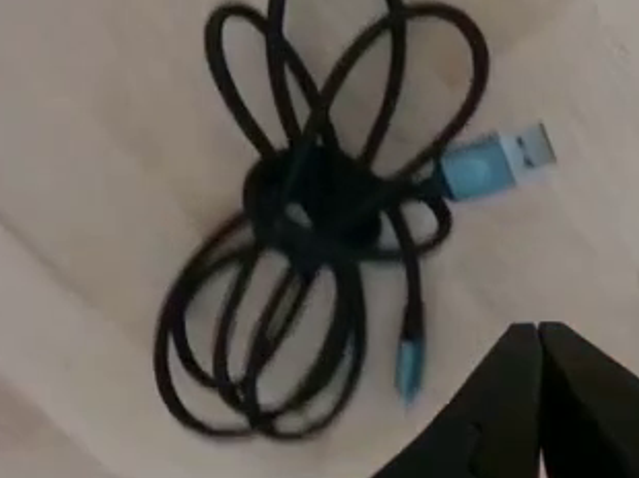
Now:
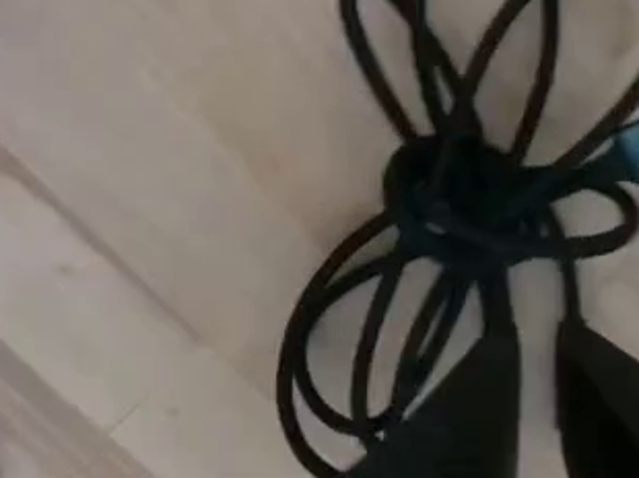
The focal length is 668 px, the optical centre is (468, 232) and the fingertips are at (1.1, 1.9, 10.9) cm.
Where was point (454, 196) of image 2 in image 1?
[306, 199]
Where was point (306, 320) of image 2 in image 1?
[184, 295]
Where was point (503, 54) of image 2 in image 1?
[356, 76]
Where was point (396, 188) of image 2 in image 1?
[252, 193]
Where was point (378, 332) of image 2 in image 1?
[238, 308]
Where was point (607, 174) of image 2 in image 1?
[433, 190]
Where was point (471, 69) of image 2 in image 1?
[326, 87]
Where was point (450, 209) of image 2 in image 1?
[302, 209]
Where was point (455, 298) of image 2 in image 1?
[302, 285]
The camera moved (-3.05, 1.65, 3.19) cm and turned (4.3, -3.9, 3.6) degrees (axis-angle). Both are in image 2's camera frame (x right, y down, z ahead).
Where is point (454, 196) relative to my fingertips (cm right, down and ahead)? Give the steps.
In image 1: (306, 199)
Lens distortion: small
Without the rotation = (306, 199) rotated by (-4.3, 3.9, -3.6) degrees = (353, 258)
Shift in x = 353 - 454 = -101 px
Pixels from centre = 353 - 468 = -115 px
Depth = (focal length × move right - pixels from centre × move ahead) / shift = (668 × (-3.05) - (-115) × 3.19) / (-101) = (-2037.4 - (-366.85)) / (-101) = -1670.55 / (-101) = 16.5 cm
Right of the camera = (x - centre x) × depth / focal length = (454 - 468) × 16.5 / 668 = -0.3 cm
Down from the camera = (y - centre y) × depth / focal length = (196 - 232) × 16.5 / 668 = -0.9 cm
From the fingertips = (right, down, depth) - fingertips = (-0.3, -0.9, 16.5) - (1.1, 1.9, 10.9) = (-1.4, -2.8, 5.6) cm
Between the fingers? no
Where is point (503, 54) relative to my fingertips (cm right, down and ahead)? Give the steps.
In image 1: (356, 76)
Lens distortion: small
Without the rotation = (356, 76) rotated by (-4.3, 3.9, -3.6) degrees = (396, 135)
Shift in x = 396 - 503 = -107 px
Pixels from centre = 396 - 468 = -72 px
Depth = (focal length × move right - pixels from centre × move ahead) / shift = (668 × (-3.05) - (-72) × 3.19) / (-107) = (-2037.4 - (-229.68)) / (-107) = -1807.72 / (-107) = 16.9 cm
Right of the camera = (x - centre x) × depth / focal length = (503 - 468) × 16.9 / 668 = 0.9 cm
Down from the camera = (y - centre y) × depth / focal length = (54 - 232) × 16.9 / 668 = -4.5 cm
From the fingertips = (right, down, depth) - fingertips = (0.9, -4.5, 16.9) - (1.1, 1.9, 10.9) = (-0.2, -6.4, 6.0) cm
Between the fingers? no
